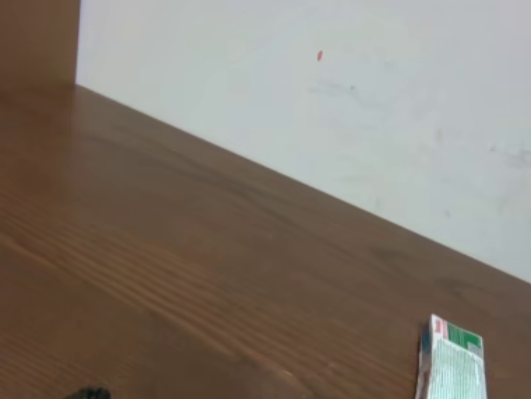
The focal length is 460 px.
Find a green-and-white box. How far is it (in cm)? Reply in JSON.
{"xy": [452, 395], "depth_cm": 32.7}
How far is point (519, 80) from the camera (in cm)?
51.7
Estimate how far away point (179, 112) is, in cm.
65.7
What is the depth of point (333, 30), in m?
0.553
